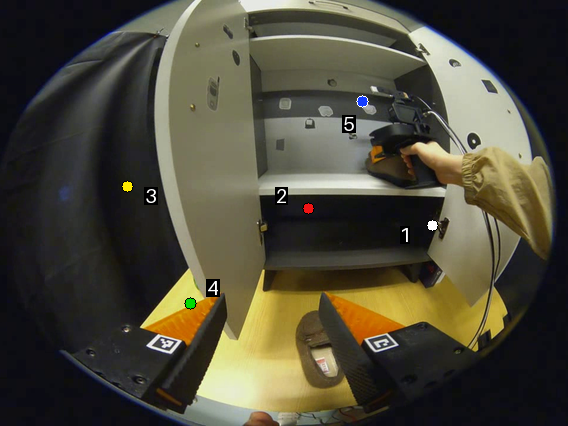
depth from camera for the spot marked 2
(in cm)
About 67.2 cm
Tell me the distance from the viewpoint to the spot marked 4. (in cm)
About 45.1 cm
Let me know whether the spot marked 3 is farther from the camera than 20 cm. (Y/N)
Y
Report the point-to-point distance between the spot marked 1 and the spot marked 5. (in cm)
About 49.4 cm
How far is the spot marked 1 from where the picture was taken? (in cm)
About 40.8 cm
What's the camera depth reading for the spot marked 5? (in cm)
About 50.1 cm
